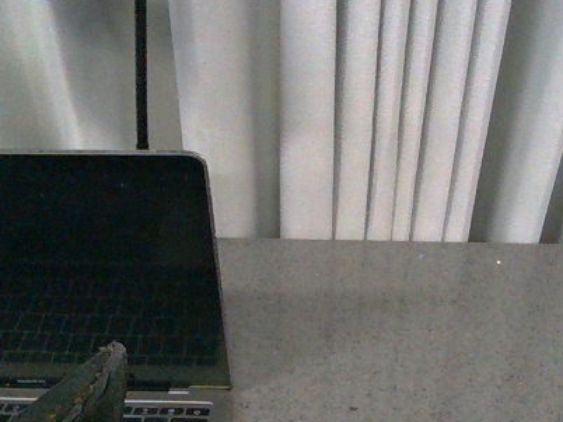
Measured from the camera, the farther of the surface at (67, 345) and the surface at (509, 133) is the surface at (509, 133).
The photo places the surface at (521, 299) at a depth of 0.526m.
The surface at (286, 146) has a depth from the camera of 0.581m.
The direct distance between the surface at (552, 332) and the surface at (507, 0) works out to 0.295m.
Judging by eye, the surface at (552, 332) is 0.483m from the camera.
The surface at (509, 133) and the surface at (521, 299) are 0.176m apart.
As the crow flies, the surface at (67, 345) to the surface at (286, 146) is 0.290m.
